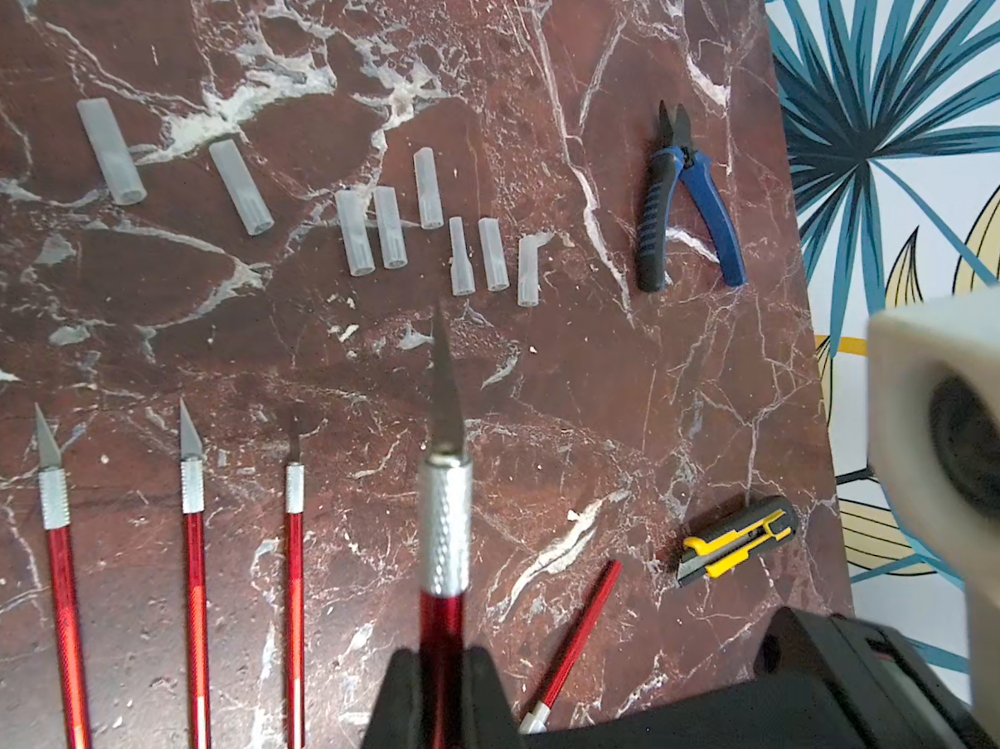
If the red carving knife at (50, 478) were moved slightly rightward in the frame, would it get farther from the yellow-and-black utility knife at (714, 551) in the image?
No

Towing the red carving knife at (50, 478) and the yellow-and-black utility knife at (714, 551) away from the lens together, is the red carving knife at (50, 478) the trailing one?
Yes

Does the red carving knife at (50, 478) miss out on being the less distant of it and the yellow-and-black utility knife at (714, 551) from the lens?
No

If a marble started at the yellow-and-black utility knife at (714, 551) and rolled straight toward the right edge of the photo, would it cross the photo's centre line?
No

